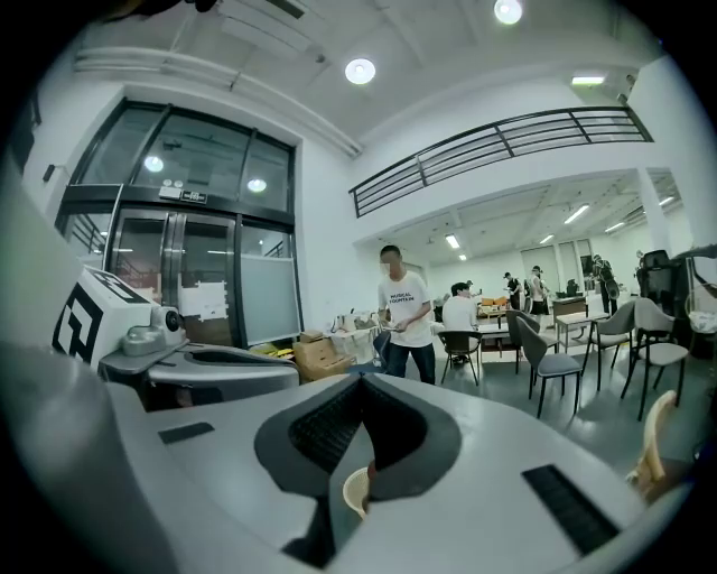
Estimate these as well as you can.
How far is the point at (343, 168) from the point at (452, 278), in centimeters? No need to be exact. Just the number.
552
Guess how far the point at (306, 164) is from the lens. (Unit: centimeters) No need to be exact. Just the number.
276
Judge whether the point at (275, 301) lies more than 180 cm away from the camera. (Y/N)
Y
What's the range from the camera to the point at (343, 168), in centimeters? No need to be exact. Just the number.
362
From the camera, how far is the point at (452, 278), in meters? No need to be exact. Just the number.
6.38
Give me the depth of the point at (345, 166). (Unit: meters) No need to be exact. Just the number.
3.72
